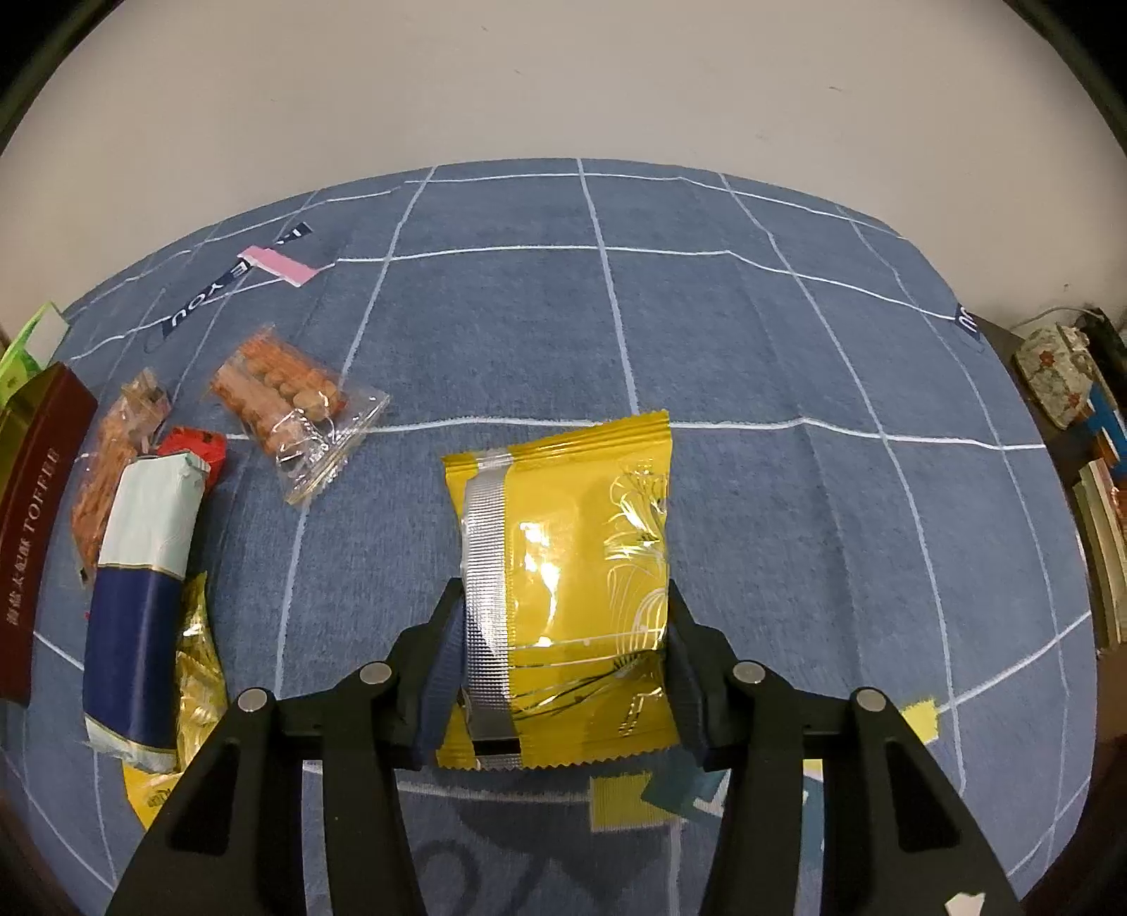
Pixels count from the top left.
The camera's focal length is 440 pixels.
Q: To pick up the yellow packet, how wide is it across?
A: About 0.050 metres
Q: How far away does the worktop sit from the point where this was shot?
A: About 0.185 metres
